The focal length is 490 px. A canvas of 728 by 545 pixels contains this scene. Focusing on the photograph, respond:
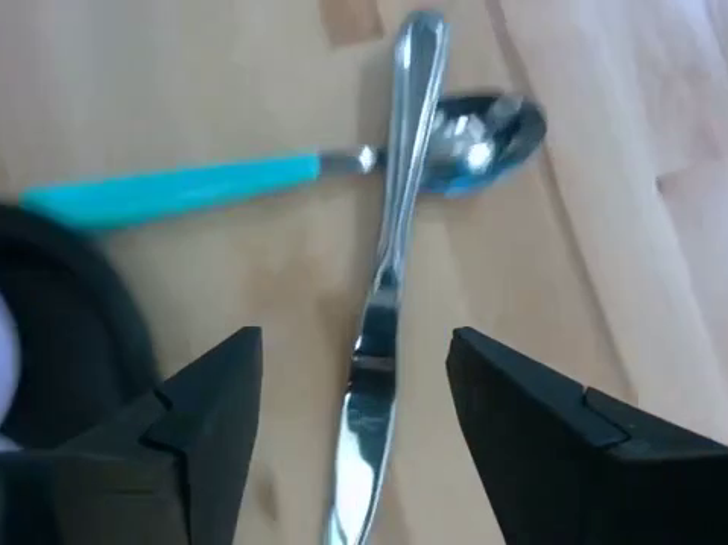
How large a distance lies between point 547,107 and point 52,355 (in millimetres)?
219

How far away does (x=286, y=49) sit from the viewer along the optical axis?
0.655 feet

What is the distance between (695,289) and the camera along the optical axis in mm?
206

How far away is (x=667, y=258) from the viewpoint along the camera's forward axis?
206mm

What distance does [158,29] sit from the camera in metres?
0.196

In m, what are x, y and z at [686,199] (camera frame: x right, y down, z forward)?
(0.129, -0.029, 0.209)

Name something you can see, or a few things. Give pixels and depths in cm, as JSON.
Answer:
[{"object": "knife", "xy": [379, 327], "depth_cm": 18.8}]

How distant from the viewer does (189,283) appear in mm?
187

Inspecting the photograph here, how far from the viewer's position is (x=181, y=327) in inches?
7.28

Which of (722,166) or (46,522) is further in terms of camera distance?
(722,166)

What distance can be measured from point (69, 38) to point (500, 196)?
0.188 m

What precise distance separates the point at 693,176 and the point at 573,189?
0.163 feet

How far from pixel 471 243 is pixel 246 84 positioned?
111 millimetres

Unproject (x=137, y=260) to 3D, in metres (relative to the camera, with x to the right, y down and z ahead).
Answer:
(-0.089, -0.005, 0.186)

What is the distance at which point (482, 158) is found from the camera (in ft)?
0.626

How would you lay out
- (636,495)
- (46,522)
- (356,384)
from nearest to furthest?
(46,522), (636,495), (356,384)

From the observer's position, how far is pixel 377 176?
0.198 meters
